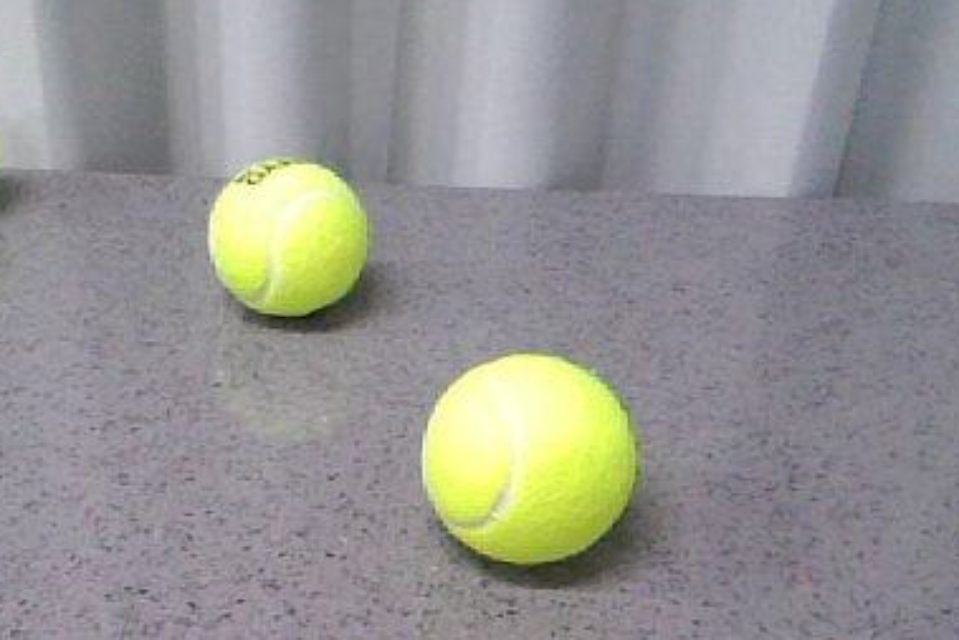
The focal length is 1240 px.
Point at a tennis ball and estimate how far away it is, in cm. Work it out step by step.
Location: (532, 461)
Opposite edges: (423, 459), (636, 459)
Span in the image = 636 - 423 = 213 px
Real span: about 6.5 cm
Distance from the camera = focal length * real span / span in the image = 1240 * 6.5 / 213 = 37.8 cm
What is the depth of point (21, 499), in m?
0.431
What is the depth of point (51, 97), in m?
0.653
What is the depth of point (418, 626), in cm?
37.9
